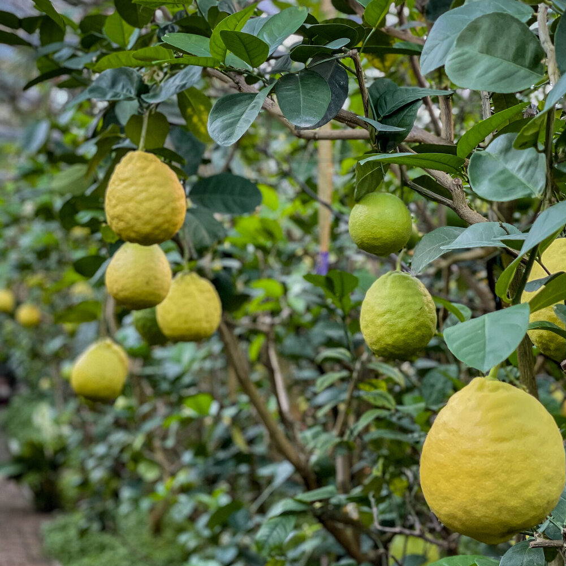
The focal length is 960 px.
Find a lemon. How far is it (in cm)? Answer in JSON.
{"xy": [492, 462], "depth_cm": 75.6}
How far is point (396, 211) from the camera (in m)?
0.98
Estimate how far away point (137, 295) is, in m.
1.30
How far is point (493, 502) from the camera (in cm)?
75.6
